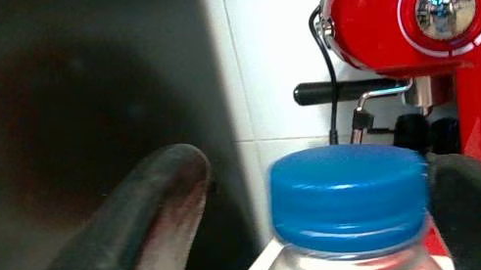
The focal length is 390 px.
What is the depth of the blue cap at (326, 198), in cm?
8.4
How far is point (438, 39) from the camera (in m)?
0.303
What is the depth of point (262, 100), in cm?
64.4
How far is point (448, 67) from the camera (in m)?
0.318
